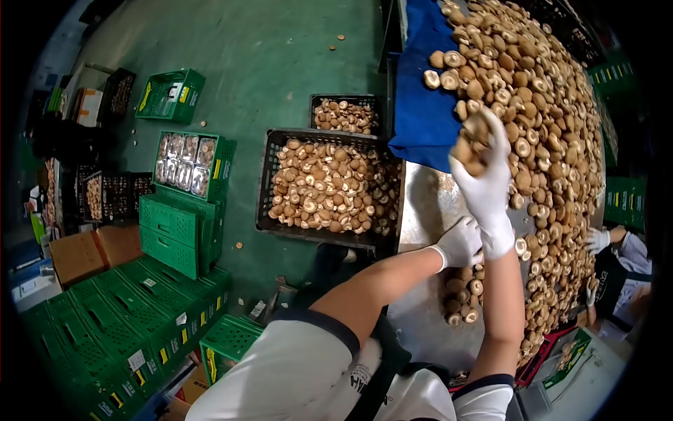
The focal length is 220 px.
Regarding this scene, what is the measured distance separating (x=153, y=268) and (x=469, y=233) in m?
1.660

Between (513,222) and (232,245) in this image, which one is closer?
(513,222)

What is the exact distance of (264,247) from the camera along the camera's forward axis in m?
1.359

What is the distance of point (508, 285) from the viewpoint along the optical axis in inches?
8.56

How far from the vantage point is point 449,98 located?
0.390 metres

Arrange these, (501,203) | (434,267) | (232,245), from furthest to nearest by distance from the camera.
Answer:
(232,245), (434,267), (501,203)

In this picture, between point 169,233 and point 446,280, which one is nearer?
point 446,280

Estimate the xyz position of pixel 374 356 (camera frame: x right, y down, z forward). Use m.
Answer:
(0.050, 0.176, 0.214)

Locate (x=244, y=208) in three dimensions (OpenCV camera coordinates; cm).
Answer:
(-58.6, -1.9, 133.9)

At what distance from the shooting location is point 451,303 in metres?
0.439

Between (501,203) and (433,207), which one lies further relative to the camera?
(433,207)

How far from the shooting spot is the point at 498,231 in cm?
22.5

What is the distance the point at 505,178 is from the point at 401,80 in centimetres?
31.7

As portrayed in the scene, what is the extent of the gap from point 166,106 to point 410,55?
1.758 metres

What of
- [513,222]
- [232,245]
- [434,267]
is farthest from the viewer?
[232,245]

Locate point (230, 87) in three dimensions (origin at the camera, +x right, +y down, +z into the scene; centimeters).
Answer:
(-71.0, -85.2, 118.5)

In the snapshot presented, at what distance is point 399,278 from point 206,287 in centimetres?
122.6

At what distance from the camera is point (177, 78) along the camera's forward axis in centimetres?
109.4

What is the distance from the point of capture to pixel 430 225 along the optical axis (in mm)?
436

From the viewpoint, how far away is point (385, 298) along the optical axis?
10.30 inches

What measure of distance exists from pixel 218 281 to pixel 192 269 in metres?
0.224

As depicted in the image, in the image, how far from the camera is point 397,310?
460 millimetres

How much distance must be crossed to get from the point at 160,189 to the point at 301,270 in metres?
1.216
